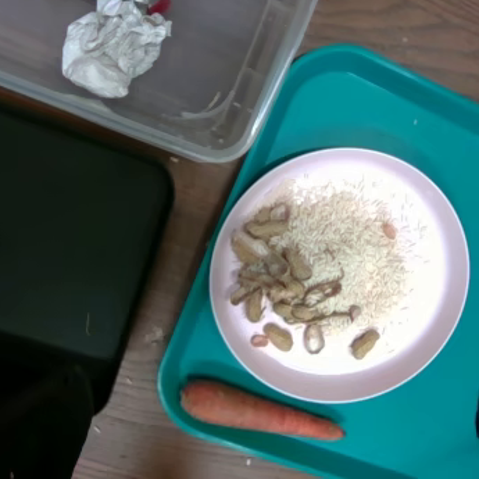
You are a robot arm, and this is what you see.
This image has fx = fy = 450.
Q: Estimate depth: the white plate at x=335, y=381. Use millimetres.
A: 343 millimetres.
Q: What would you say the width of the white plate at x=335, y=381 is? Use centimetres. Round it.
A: 19 centimetres.
